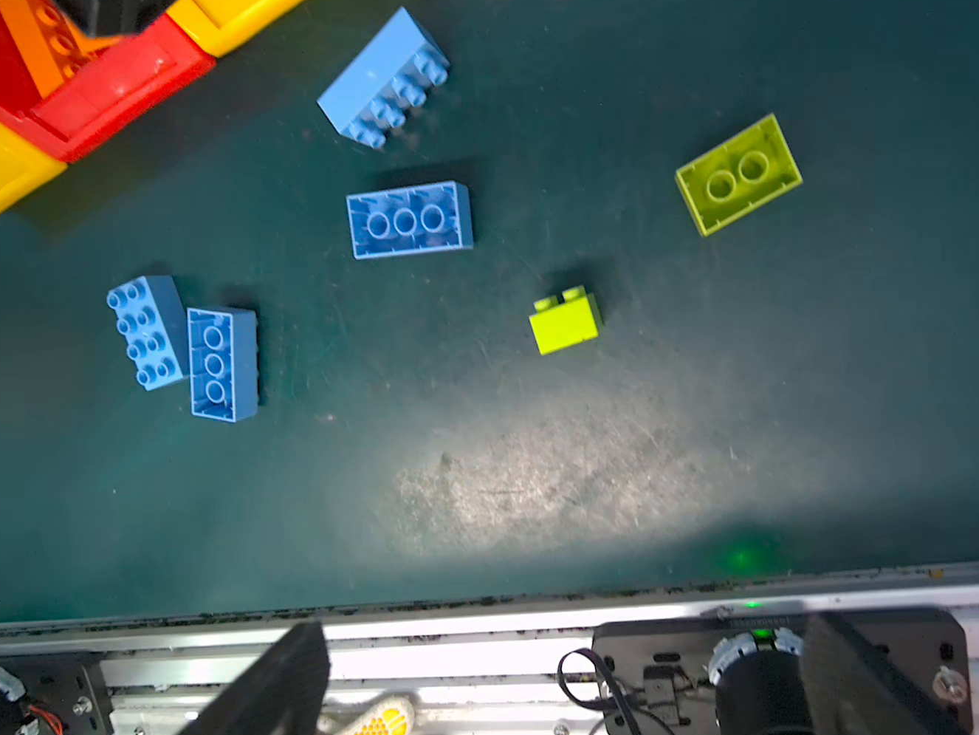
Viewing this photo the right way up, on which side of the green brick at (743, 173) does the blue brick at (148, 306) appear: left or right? left
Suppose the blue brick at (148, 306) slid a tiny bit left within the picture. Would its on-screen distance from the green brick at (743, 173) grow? yes
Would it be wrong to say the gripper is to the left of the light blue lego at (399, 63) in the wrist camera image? yes
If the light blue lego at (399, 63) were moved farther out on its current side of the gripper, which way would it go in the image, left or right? left
